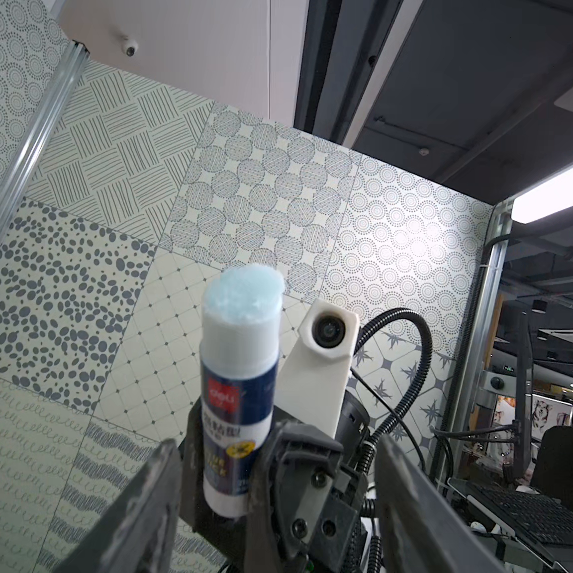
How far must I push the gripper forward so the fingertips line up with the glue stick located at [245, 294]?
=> 1.7 centimeters
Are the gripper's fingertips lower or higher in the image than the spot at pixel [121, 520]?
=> higher
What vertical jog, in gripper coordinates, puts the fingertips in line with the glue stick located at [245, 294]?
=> 4.0 centimeters up
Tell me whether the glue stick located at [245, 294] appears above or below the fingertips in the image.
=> above
